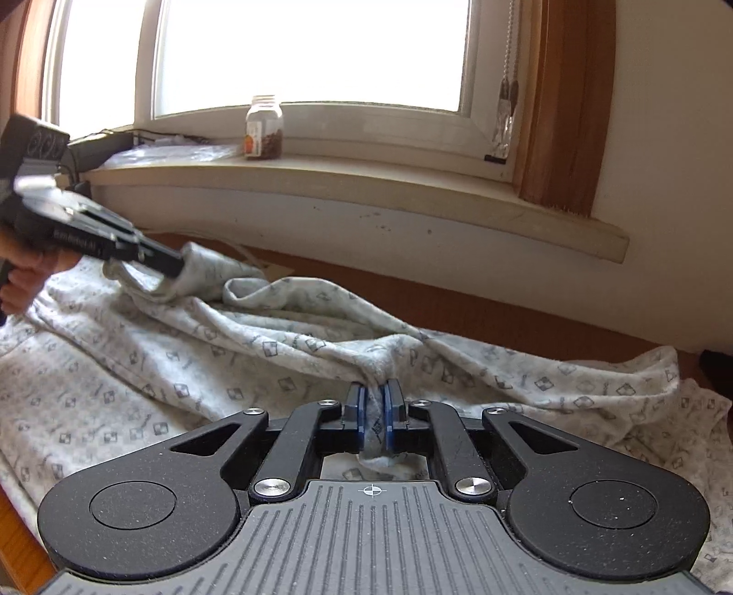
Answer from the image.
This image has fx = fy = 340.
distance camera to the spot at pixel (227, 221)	42 cm
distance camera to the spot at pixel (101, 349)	19 cm
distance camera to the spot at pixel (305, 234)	39 cm
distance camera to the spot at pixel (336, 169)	33 cm
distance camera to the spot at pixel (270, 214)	40 cm
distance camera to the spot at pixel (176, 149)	43 cm
